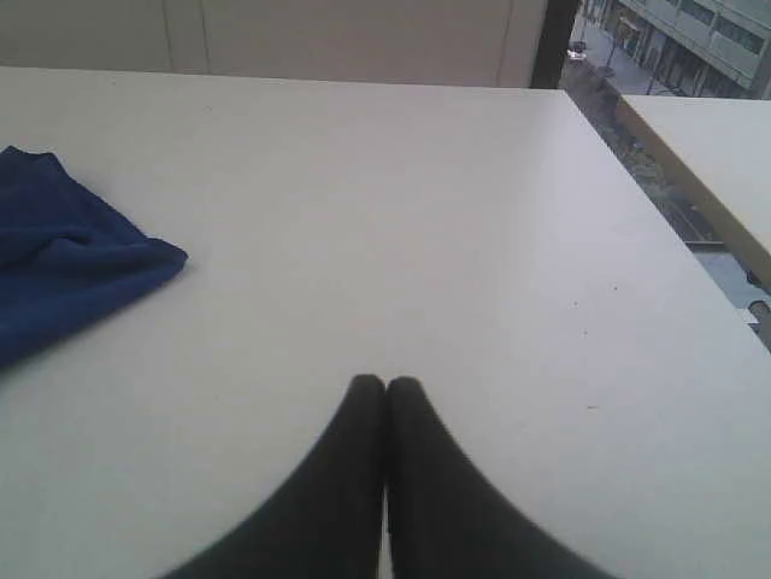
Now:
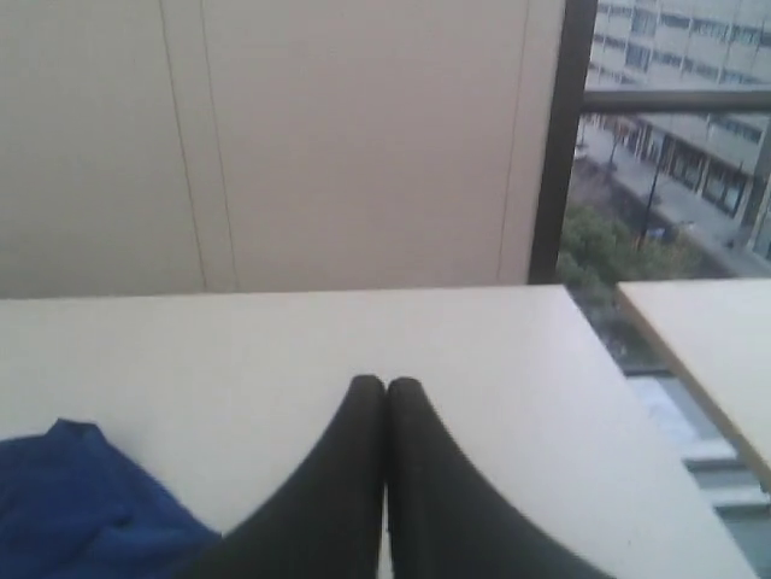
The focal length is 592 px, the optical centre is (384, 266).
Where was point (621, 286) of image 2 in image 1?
[623, 98]
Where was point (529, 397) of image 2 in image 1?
[524, 177]
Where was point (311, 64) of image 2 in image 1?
out of view
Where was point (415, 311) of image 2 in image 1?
[407, 103]
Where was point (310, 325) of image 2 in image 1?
[292, 104]
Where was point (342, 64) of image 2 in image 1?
out of view
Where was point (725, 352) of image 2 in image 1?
[731, 160]
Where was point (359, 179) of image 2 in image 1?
out of view
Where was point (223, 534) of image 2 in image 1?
[190, 257]
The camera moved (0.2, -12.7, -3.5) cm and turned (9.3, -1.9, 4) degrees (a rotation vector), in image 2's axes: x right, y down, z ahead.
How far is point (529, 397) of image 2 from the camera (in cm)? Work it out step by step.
In image 1: (524, 177)
Lens distortion: small
Corrected for the turn = (524, 177) rotated by (-9.3, 1.9, -4) degrees = (540, 263)
Disparity in y = 263 - 397 = -134 px
Pixels from centre = 263 - 266 = -3 px
Depth = (focal length · move down - pixels from centre · move ahead) / disparity = (592 · (-12.7) - (-3) · (-3.5)) / (-134) = (-7518.4 - 10.5) / (-134) = -7528.9 / (-134) = 56.2 cm
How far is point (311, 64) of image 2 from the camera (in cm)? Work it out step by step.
In image 1: out of view, so can't triangulate
Depth ≈ 73.7 cm
